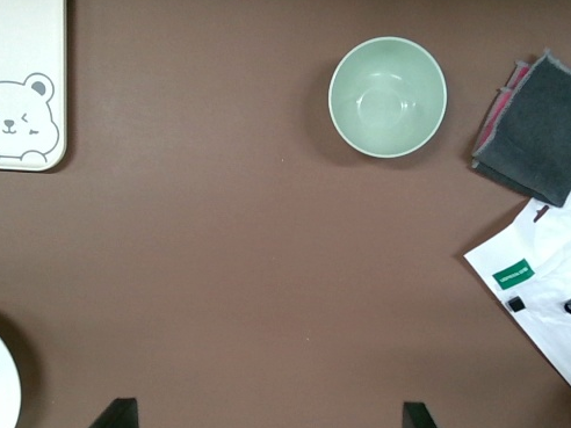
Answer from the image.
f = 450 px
### Is the measured width of the green bowl at <388, 98> below 10 in? Reply YES or NO.
YES.

### left or right: which way does the green bowl at <388, 98> go to reach the grey cloth at <544, 125>?
Right.

